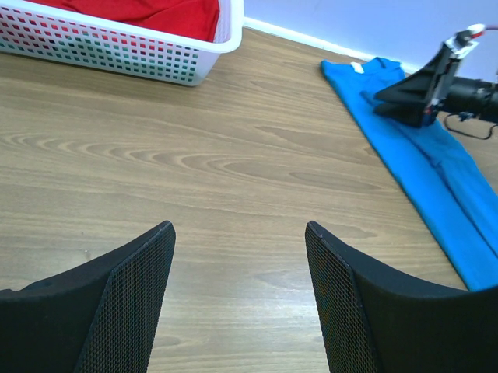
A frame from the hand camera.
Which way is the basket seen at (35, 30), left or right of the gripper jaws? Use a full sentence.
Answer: For alignment with the basket seen at (35, 30), the direction of travel is left.
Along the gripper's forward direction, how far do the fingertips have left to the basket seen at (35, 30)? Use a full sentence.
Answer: The axial distance from the jaws to the basket seen at (35, 30) is 10.9 inches.
